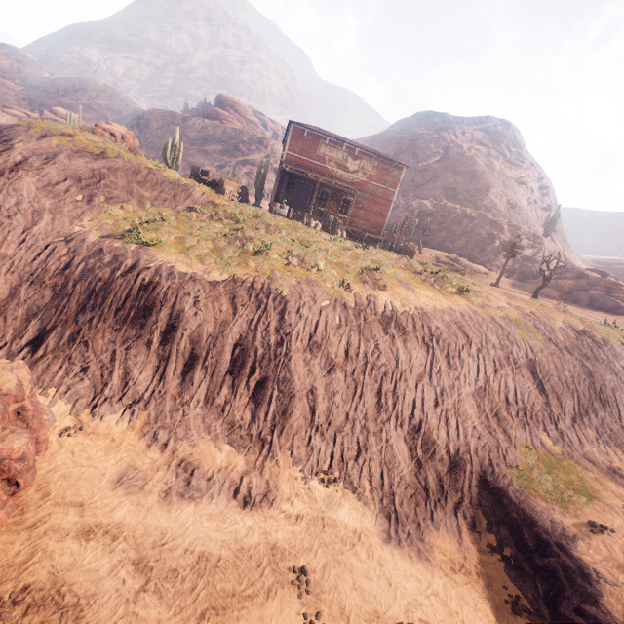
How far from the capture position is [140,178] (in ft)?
56.1

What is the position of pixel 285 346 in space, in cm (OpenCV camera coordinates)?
(-95, 122, 1104)

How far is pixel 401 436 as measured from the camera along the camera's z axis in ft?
35.2

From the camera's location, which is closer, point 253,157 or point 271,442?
point 271,442

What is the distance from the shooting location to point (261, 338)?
10.9 m

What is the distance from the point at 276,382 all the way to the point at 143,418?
4.23 metres

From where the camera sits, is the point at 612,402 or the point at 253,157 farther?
the point at 253,157

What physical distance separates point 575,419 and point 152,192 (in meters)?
22.7

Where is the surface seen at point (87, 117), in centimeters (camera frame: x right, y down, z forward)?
(-4428, -3832, 6147)

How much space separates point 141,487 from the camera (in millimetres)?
7898

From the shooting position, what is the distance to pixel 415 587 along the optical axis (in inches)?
297

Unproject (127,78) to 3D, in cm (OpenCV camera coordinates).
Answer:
(-4638, -5861, 7831)

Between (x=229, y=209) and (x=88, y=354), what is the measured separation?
11.9 meters

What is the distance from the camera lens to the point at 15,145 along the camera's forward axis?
13.5m

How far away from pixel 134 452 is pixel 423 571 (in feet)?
27.3

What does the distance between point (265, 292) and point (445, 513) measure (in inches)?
368

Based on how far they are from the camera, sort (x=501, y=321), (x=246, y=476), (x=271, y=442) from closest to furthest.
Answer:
(x=246, y=476) → (x=271, y=442) → (x=501, y=321)

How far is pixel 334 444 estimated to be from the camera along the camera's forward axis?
33.8ft

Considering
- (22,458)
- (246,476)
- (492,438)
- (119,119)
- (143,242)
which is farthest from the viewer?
(119,119)

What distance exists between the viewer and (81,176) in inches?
569

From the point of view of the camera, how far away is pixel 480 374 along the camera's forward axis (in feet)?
40.5

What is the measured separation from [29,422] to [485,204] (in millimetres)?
54443

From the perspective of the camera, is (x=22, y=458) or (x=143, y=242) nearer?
(x=22, y=458)
